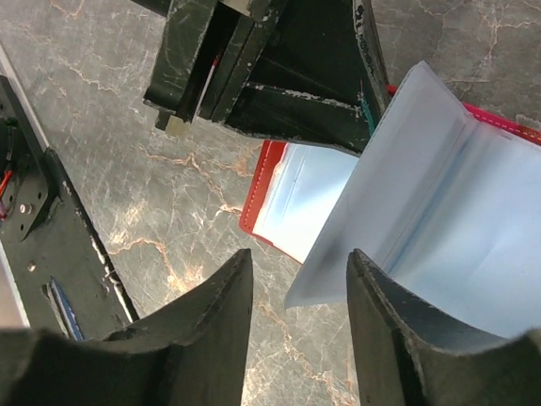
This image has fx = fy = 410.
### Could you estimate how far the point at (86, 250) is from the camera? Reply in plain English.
The point at (86, 250) appears at a camera distance of 0.343 m.

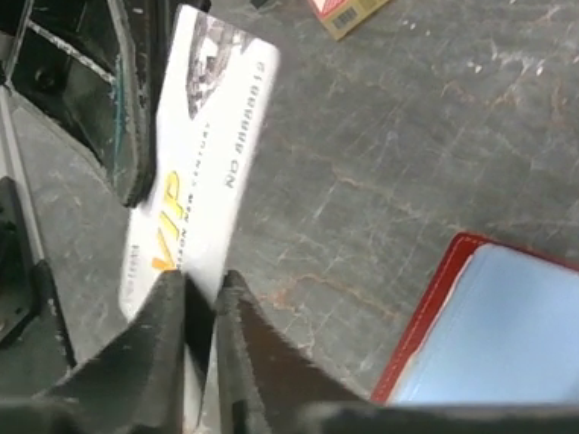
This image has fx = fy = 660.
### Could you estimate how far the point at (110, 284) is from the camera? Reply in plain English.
The point at (110, 284) appears at a camera distance of 0.429 m.

